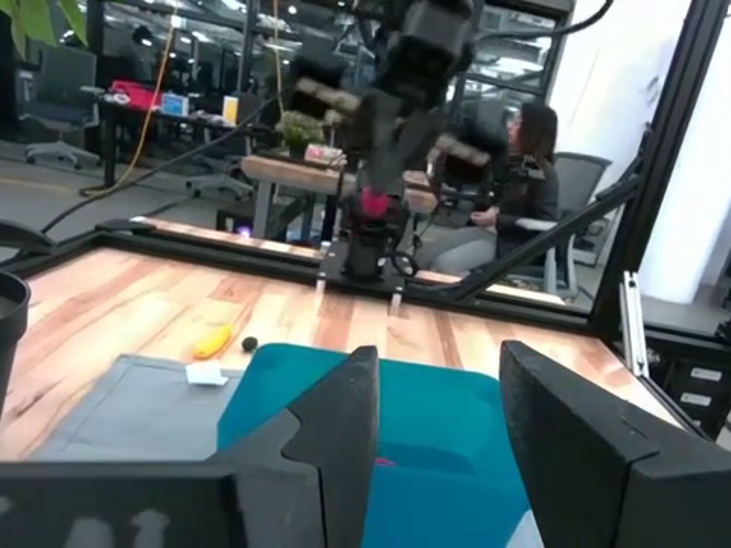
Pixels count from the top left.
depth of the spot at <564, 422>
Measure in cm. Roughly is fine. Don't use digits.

seven centimetres

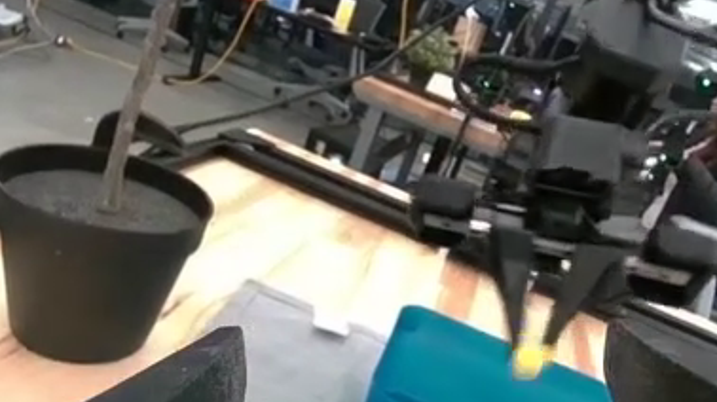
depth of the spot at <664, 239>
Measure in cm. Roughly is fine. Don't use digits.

thirty-six centimetres

